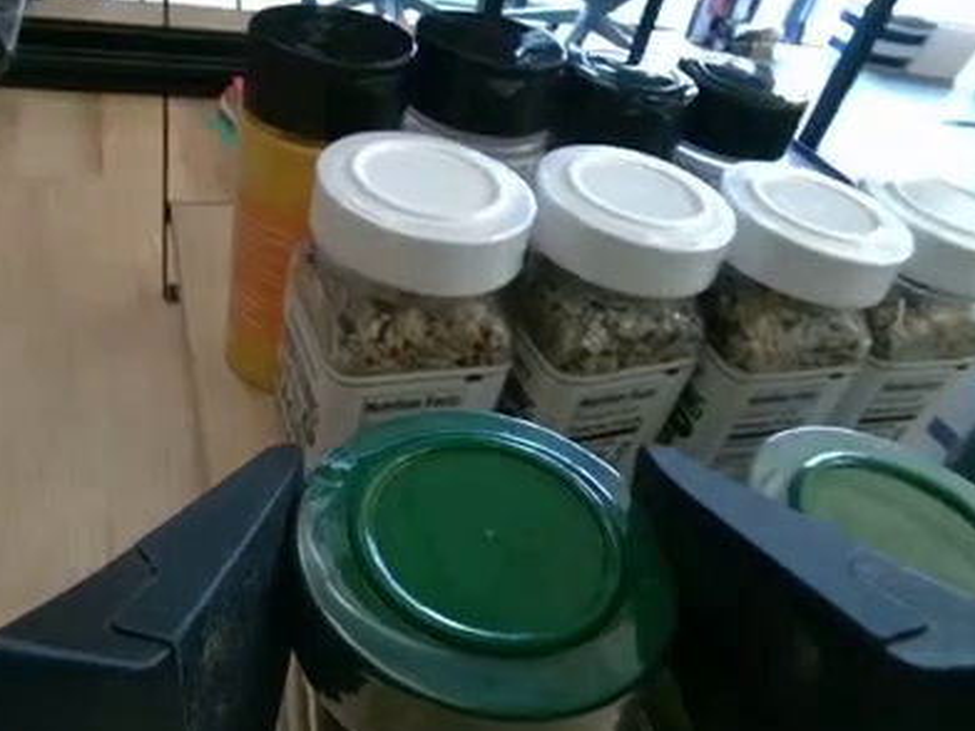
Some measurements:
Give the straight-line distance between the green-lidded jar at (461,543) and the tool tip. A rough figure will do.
0.02 meters

